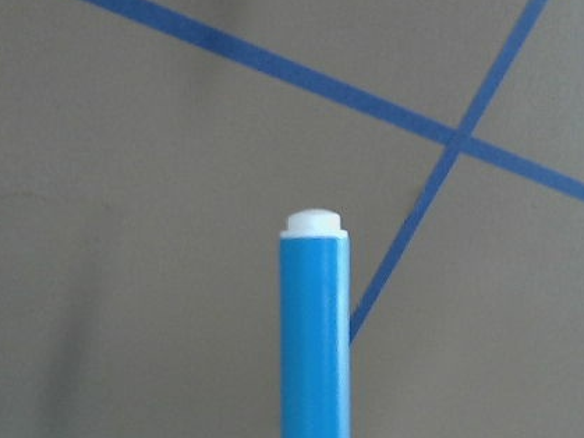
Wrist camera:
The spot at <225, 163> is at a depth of 312 millimeters.
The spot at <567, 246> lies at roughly 419 millimeters from the camera.
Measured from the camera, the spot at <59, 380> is 330 millimeters away.
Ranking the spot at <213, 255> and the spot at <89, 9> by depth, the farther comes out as the spot at <213, 255>.
